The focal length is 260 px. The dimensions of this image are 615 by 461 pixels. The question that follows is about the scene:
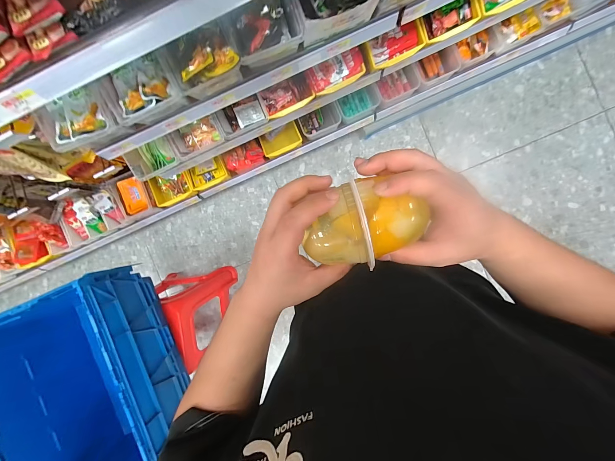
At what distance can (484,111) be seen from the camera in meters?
1.30

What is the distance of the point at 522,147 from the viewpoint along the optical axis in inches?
50.84

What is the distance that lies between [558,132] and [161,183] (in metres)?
1.91

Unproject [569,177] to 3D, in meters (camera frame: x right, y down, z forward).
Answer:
(1.256, -0.252, 1.263)

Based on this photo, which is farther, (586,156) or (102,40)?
(586,156)

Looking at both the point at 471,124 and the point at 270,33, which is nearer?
the point at 270,33

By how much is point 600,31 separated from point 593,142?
51.8 cm

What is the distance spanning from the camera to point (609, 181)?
125.7 centimetres

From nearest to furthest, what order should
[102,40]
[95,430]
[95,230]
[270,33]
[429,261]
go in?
1. [429,261]
2. [102,40]
3. [270,33]
4. [95,430]
5. [95,230]

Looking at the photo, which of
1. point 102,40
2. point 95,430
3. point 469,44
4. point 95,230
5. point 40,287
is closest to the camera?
point 102,40

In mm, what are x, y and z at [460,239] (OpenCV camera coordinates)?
(136, 8, 234)

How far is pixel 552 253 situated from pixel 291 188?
259 millimetres

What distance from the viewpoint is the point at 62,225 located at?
1251 millimetres

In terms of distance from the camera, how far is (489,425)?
315mm

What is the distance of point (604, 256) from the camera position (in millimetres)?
1292

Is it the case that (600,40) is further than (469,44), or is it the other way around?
(600,40)

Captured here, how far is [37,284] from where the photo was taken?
1534 mm

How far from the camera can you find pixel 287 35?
0.63 m

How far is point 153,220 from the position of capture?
134.3 centimetres

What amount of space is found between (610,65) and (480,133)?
26.07 inches

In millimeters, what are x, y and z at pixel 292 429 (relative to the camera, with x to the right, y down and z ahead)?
(-11, 149, 197)

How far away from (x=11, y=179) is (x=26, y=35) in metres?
0.93

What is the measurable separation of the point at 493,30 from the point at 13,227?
7.714 feet
